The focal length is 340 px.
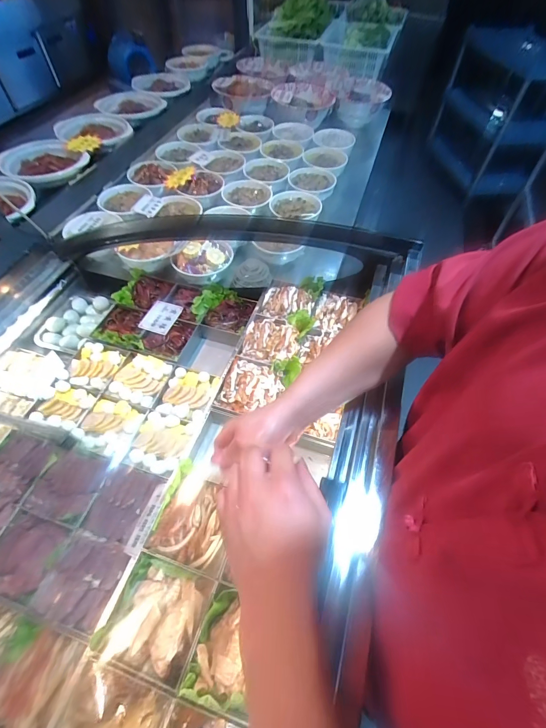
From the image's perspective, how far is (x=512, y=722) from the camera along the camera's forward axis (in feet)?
0.575

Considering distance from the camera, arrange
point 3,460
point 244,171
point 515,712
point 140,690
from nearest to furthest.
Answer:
point 515,712 < point 140,690 < point 3,460 < point 244,171

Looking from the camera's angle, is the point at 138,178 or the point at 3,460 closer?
the point at 3,460

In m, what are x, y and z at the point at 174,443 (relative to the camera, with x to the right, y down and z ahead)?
(-0.199, 0.160, 0.686)

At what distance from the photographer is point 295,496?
0.279 m

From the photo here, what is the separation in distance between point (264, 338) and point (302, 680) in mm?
564

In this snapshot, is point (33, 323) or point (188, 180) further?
point (188, 180)

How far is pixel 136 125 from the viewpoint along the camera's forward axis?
4.736ft

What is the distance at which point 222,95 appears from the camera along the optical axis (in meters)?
1.723

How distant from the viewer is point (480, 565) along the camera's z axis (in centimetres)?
21.9

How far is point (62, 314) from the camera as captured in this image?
1.028 meters

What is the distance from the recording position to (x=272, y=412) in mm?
420

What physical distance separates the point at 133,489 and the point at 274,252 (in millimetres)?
751

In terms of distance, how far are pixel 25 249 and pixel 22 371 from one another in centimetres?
34.8

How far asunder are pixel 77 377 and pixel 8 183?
773mm

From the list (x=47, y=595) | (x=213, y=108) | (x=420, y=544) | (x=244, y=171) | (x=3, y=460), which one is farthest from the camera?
(x=213, y=108)

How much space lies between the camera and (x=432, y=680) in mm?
238

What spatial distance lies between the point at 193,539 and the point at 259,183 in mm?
1264

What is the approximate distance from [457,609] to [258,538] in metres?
0.143

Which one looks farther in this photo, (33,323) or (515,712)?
(33,323)

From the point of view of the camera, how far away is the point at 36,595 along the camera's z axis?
0.546 metres

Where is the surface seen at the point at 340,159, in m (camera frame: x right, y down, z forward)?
(0.309, -0.928, 1.553)

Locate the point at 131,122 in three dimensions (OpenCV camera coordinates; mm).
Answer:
(-592, -1015, 1434)
